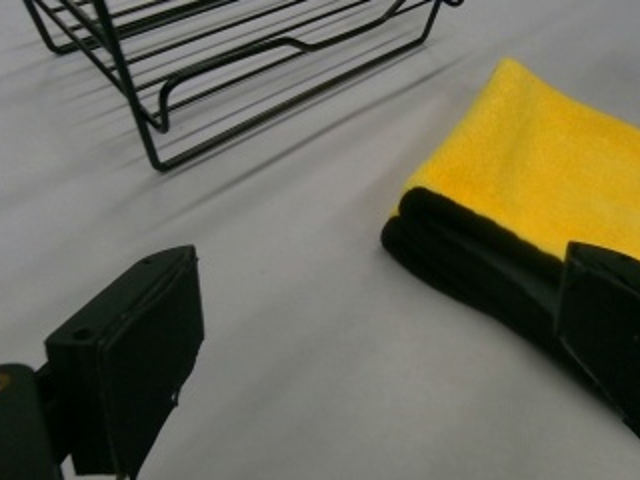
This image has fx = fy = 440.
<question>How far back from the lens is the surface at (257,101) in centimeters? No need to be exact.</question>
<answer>24 cm.</answer>
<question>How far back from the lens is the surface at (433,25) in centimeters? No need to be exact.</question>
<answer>28 cm.</answer>
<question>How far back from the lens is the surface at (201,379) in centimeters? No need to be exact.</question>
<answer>16 cm.</answer>
